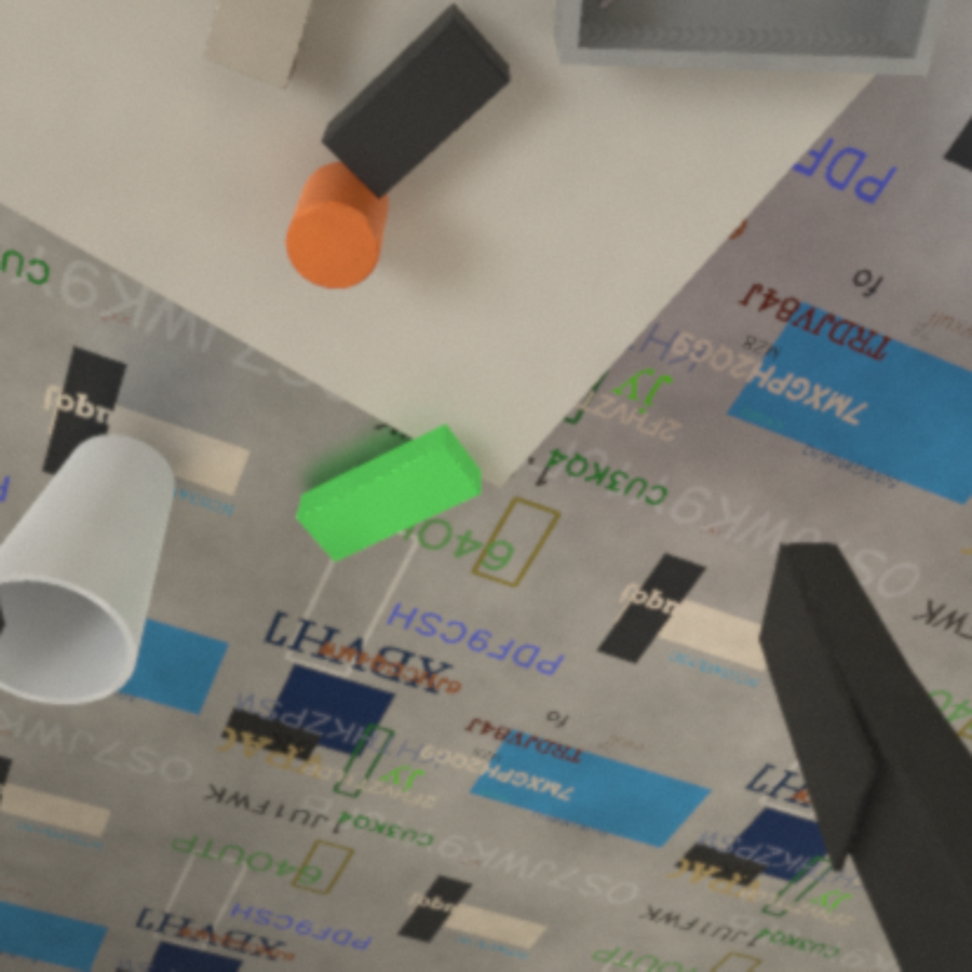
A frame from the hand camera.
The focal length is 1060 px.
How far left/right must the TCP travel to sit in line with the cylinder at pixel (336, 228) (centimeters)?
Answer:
3.2 cm to the left.
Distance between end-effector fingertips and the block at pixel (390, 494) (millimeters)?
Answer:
300 mm.
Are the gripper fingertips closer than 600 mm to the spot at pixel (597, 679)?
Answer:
Yep.
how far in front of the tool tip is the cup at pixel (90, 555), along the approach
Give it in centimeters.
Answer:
18.5 cm.
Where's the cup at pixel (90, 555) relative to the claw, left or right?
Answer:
Left.
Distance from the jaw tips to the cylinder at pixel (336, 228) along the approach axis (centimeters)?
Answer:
22.1 cm.
